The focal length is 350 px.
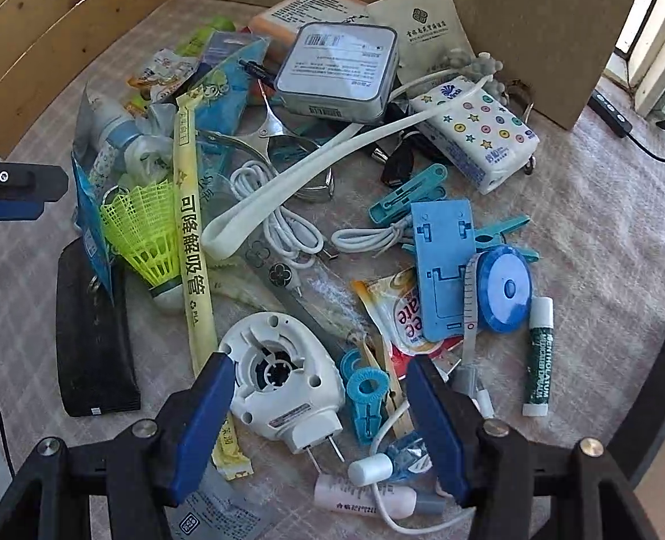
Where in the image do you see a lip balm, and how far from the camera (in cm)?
(538,356), 17.2 cm

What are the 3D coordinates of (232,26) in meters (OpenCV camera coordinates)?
(-0.103, -0.257, 0.295)

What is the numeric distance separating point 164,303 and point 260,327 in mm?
76

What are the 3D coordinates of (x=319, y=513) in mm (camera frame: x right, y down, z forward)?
(-6, 141, 169)

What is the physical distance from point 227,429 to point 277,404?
0.060m

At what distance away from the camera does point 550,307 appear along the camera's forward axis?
0.592 ft

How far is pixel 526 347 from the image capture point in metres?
0.187

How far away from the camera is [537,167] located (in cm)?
22.4

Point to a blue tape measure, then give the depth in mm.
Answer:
[504,287], 177 mm

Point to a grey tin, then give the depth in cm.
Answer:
(338, 70), 19.1 cm

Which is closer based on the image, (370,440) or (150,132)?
(370,440)

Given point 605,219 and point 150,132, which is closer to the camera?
point 605,219

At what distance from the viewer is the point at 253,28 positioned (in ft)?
0.814

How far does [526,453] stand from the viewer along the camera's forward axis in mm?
64

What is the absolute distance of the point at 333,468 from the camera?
0.582 feet

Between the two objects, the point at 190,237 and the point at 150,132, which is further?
the point at 150,132

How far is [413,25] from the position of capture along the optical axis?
21.2 centimetres

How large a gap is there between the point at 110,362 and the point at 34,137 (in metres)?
0.357

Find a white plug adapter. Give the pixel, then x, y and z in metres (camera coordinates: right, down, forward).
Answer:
[284,390], at (-0.021, 0.053, 0.149)

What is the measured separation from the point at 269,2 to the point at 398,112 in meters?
0.250

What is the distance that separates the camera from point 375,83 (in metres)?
0.184

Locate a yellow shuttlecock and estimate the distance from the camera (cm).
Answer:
(147, 230), 18.5 cm
